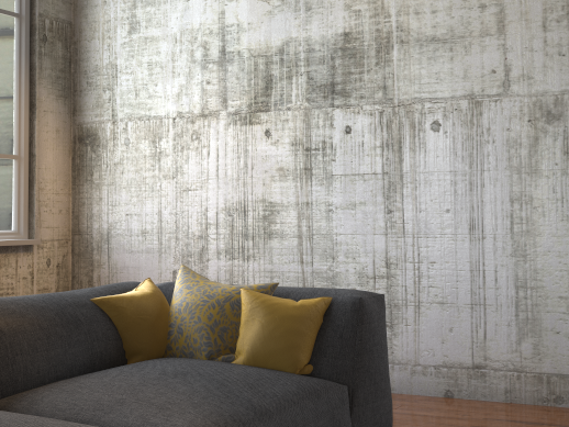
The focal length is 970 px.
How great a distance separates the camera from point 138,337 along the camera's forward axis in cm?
379

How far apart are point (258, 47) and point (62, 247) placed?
2.16 m

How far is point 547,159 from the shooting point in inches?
230

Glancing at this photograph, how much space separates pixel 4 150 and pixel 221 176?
5.12 feet

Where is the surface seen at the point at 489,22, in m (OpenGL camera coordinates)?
(1.27, 1.18, -5.98)

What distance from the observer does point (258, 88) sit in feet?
22.0

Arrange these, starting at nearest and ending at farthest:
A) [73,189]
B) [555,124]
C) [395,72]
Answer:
[555,124] < [395,72] < [73,189]

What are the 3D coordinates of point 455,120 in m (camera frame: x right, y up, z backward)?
(1.07, 0.59, -6.09)

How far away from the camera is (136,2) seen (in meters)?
7.19

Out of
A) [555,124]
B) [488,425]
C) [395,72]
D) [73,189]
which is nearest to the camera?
[488,425]

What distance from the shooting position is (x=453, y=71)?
20.0 feet

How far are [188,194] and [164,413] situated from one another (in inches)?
162

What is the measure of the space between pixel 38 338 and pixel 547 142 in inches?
139

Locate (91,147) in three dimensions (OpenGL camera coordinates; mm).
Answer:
(-1466, 502, -7374)

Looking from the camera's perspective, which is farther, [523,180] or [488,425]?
[523,180]

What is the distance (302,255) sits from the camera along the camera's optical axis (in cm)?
657

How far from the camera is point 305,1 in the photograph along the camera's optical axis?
6553mm

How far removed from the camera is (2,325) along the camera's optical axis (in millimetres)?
3337

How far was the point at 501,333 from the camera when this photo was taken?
5.96 metres

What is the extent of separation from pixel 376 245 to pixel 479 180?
80 cm

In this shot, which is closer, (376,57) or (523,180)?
(523,180)

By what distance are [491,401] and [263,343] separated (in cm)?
277

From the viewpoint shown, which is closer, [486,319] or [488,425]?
[488,425]
